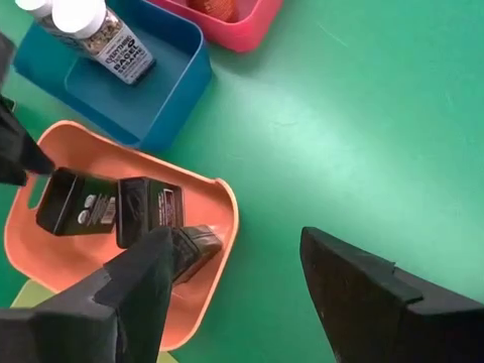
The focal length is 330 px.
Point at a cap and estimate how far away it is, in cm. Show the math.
Location: (79, 14)
Endpoints: (52, 19), (104, 19)
Size in pixels = 104 − 52 = 52 px
Physical size ≈ 4.6 cm
Depth = focal length × physical size ÷ size in pixels = 330 × 4.6 ÷ 52 = 29.2 cm
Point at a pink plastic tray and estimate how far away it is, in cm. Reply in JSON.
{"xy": [56, 260], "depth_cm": 33.2}
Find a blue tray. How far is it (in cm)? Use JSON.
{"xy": [139, 112], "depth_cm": 36.7}
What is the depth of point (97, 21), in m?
0.274
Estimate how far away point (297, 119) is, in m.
0.321
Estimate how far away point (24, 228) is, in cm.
31.8
